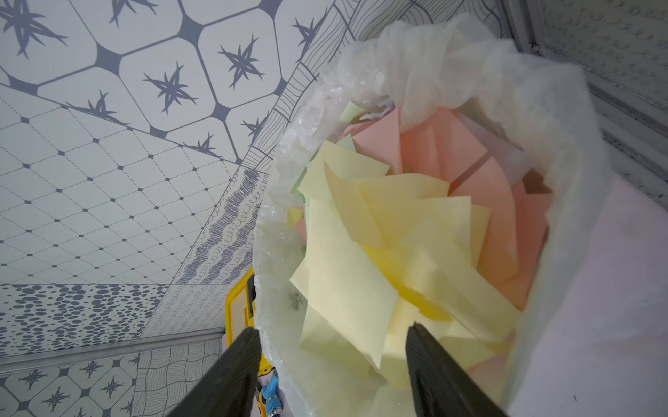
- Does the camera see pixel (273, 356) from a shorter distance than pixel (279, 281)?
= yes
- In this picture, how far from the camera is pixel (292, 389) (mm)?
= 148
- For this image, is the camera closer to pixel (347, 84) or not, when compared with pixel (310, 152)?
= yes
